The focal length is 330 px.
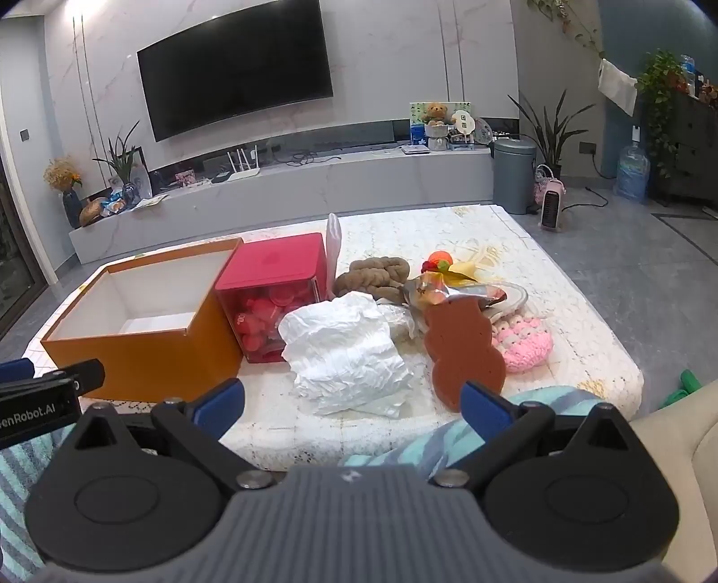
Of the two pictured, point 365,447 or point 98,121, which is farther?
point 98,121

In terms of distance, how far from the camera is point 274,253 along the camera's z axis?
1.296 ft

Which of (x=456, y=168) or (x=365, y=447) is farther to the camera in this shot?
(x=456, y=168)

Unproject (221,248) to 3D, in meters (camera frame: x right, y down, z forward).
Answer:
(-0.198, -0.081, 0.461)

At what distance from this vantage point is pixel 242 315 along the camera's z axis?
376 millimetres

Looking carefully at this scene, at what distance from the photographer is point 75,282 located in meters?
1.776

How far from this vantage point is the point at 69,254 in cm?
201.1

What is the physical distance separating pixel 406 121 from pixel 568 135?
101.0 cm

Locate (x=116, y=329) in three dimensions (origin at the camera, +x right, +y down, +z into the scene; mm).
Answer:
(-435, 47, 493)

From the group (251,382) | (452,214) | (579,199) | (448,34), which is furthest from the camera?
(579,199)

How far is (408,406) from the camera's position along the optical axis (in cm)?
33.1

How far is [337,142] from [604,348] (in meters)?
1.945

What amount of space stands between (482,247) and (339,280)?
297 millimetres

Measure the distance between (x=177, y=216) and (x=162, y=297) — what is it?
167.8 cm

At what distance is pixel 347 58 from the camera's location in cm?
154.9

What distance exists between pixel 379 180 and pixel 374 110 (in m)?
0.466

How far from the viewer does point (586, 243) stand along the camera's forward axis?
4.466 feet

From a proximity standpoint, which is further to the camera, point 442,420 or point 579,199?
point 579,199

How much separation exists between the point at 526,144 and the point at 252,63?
5.180 ft

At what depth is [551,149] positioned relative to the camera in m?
1.664

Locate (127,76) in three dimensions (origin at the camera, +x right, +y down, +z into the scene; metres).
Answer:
(-1.527, -1.513, 1.443)

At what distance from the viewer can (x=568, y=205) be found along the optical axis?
1.751 meters

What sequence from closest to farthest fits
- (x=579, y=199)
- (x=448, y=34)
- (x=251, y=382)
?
(x=251, y=382)
(x=448, y=34)
(x=579, y=199)
